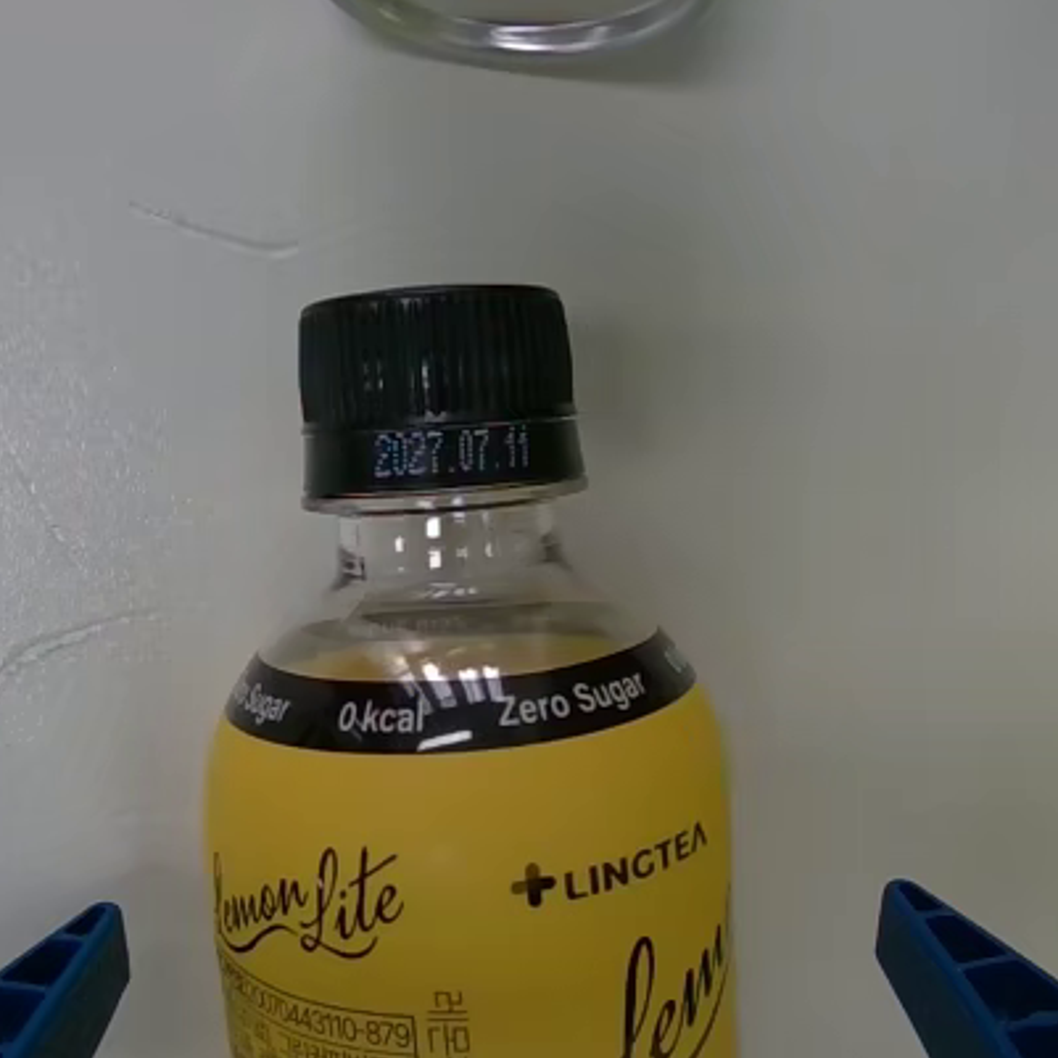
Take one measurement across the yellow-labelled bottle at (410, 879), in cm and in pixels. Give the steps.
Real size ≈ 5.6 cm
Edge pixels: (213, 885), (730, 870)
Size in pixels = sqrt((730 - 213)^2 + (885 - 870)^2) = 517 px
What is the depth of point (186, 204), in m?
0.136
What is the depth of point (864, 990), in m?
0.189
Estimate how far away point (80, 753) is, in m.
0.145
